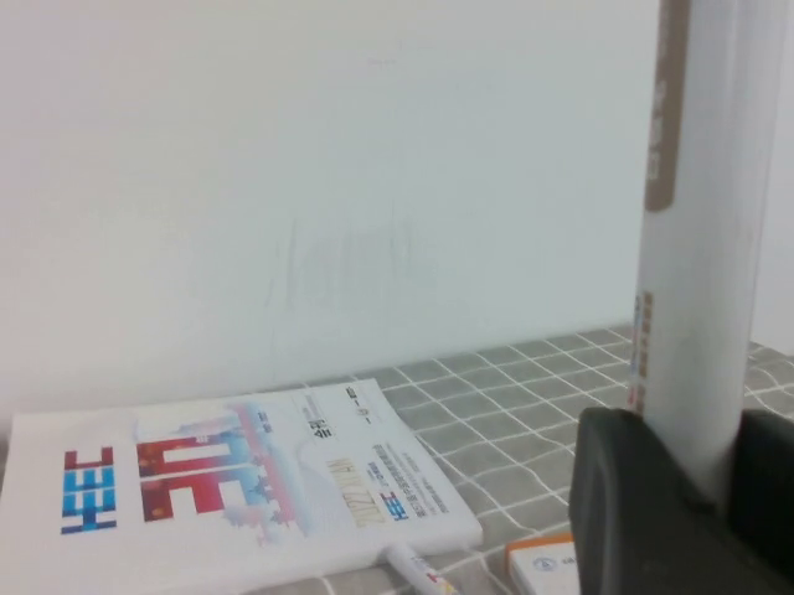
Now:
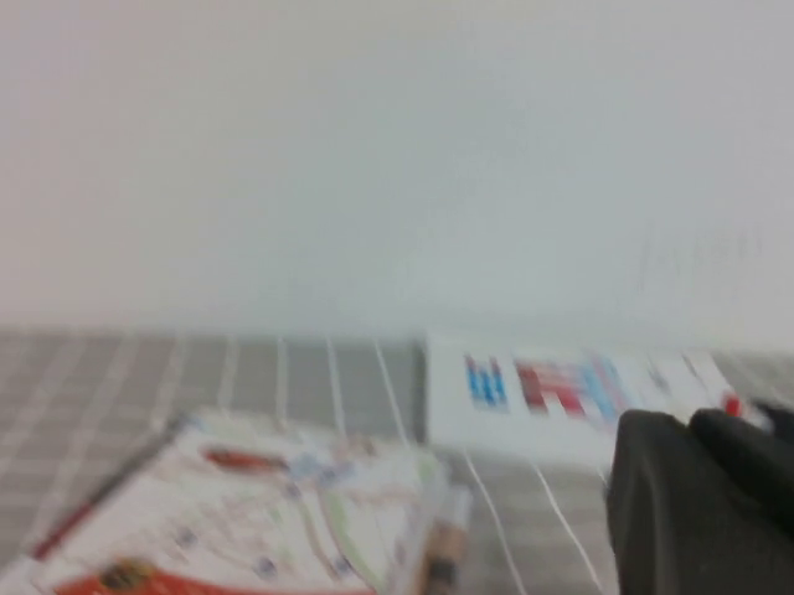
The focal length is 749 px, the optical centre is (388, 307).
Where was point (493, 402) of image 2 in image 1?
[95, 528]
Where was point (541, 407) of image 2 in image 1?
[165, 513]
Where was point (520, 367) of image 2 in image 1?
[143, 453]
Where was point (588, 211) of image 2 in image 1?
[210, 232]
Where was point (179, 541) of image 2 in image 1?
out of view
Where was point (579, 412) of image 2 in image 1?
[217, 504]
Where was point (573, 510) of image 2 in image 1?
out of view
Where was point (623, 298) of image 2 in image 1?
[271, 328]
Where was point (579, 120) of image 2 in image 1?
[175, 120]
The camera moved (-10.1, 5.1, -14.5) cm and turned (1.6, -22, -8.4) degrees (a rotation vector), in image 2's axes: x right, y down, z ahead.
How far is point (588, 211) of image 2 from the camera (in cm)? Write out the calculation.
Same point in image 1: (210, 232)
Lens distortion: small
With the camera's turn undone = (210, 232) rotated by (-1.6, 22, 8.4) degrees = (512, 250)
Parallax in x = 512 − 588 = -76 px
Pixels from centre = 512 − 388 = 124 px
Depth = (focal length × move right − pixels from centre × move ahead) / parallax = (749 × (-10.1) − 124 × (-14.5)) / (-76) = (-7564.9 − (-1798)) / (-76) = -5766.9 / (-76) = 75.9 cm
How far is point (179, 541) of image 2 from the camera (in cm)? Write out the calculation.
Same point in image 1: out of view, so can't triangulate
Depth by eye ≈ 41.4 cm
